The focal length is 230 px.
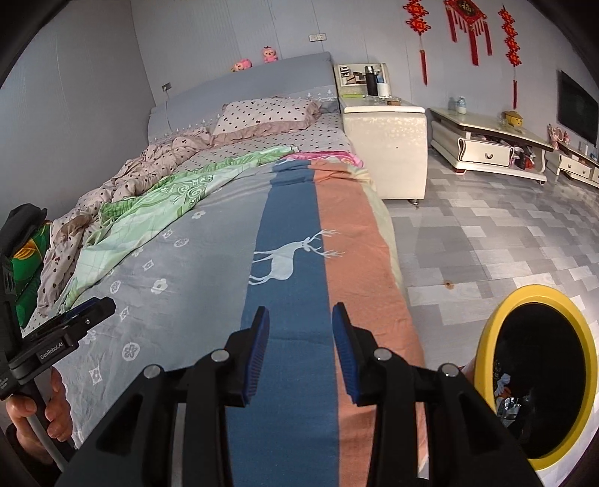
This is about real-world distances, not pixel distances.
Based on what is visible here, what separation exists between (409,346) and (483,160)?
200.3 centimetres

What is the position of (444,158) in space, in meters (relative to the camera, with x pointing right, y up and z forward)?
(1.398, 0.936, 1.754)

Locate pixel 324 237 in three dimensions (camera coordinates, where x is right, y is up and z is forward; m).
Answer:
(0.044, 0.032, 0.412)

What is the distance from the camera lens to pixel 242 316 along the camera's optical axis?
13.00 inches

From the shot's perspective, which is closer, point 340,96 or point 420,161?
point 420,161

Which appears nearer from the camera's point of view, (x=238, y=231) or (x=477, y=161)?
(x=238, y=231)

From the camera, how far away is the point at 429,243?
103.6 centimetres

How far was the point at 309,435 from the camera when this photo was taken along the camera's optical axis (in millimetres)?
186

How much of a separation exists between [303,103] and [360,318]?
1689 millimetres

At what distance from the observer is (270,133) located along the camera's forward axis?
1.432 metres

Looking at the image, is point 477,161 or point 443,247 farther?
point 477,161

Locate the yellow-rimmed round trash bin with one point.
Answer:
(539, 375)

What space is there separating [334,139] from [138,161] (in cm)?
160.5

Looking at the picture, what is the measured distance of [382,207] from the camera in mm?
483

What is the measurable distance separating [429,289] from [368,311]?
721 mm

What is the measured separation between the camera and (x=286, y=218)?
485mm

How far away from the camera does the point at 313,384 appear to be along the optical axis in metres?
0.231

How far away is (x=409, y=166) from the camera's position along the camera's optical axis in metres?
1.108
